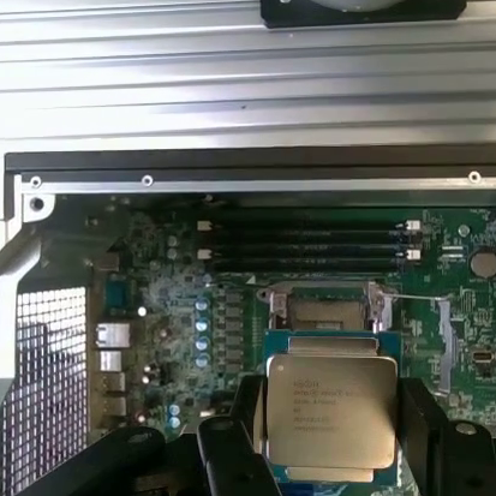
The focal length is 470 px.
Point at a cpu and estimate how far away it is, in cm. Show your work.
Position in the image: (329, 412)
Edge pixels: (328, 482), (333, 333)
Apparent span = √((333 - 328)² + (482 - 333)²) = 149 px
Actual span ≈ 4.3 cm
Distance = focal length · actual span / apparent span = 470 · 4.3 / 149 = 13.6 cm
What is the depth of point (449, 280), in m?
0.346
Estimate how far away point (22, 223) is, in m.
0.209
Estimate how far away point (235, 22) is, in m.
0.377
